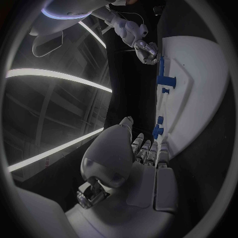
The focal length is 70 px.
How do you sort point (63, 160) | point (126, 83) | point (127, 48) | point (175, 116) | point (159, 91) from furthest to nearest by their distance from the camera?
point (126, 83)
point (127, 48)
point (63, 160)
point (159, 91)
point (175, 116)

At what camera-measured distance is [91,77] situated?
2.36m

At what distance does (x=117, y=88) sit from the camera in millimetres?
1773

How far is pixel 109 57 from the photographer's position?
1325 millimetres

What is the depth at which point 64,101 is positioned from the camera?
64.79 inches

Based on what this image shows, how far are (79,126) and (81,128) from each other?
14.1 centimetres

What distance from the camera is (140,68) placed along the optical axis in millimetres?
1152

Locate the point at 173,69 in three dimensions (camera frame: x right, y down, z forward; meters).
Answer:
(0.133, -0.100, 0.115)

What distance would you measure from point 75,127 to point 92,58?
91.39 inches

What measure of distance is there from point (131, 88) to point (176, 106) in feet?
5.11

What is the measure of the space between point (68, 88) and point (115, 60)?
1613 millimetres

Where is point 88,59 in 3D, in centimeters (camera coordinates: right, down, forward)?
(-122.8, -185.2, 202.1)

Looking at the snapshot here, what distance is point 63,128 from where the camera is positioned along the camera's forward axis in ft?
5.72

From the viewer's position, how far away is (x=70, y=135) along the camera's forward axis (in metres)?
2.03

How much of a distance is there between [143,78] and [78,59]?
2.21m

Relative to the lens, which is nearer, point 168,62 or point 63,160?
point 168,62

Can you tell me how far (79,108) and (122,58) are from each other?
1.99 m

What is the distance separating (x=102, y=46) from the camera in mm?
2368

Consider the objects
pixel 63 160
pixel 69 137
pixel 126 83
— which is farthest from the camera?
pixel 69 137

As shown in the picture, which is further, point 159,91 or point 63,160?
point 63,160

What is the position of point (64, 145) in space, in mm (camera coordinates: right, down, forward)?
(-1208, 458, 1110)

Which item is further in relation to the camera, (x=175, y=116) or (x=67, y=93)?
(x=67, y=93)

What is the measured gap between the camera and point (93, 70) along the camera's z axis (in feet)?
7.78
